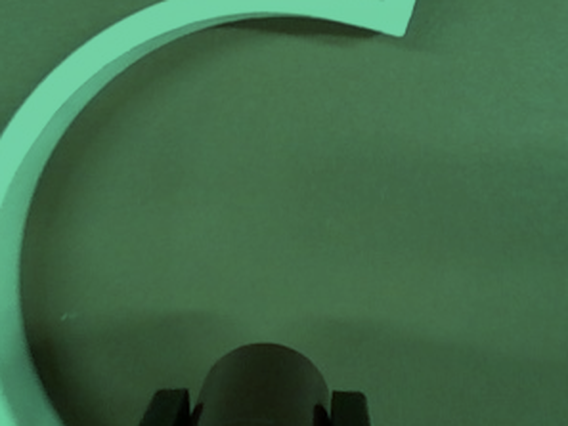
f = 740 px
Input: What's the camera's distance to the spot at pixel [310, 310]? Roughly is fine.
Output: About 0.21 m
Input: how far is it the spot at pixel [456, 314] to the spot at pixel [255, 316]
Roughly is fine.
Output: About 0.06 m
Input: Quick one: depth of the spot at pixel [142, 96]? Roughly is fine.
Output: About 0.20 m
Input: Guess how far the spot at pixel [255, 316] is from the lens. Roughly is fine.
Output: About 0.21 m
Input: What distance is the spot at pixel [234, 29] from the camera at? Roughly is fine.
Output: About 0.20 m
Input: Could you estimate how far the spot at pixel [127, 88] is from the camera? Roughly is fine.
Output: About 0.20 m
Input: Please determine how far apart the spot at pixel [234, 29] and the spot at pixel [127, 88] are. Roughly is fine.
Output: About 0.03 m
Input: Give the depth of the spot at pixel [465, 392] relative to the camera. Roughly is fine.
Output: About 0.21 m
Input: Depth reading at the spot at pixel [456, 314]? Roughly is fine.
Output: About 0.21 m
